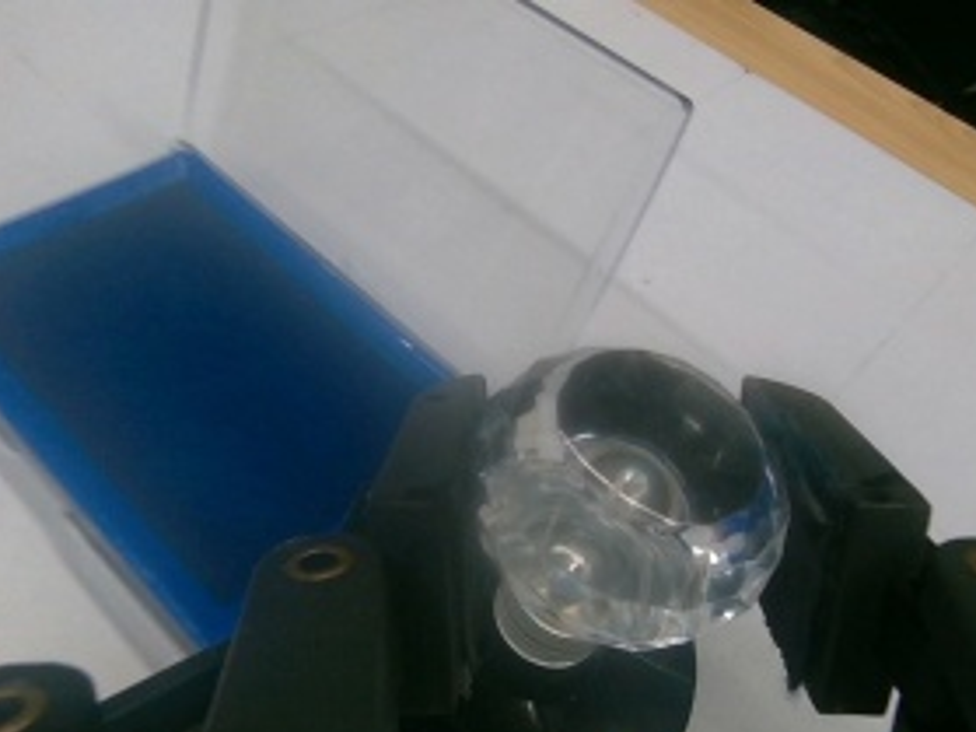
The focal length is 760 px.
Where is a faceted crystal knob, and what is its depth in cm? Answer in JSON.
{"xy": [631, 509], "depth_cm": 8.4}
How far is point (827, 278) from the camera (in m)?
0.263
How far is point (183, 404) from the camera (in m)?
0.177
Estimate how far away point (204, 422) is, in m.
0.175
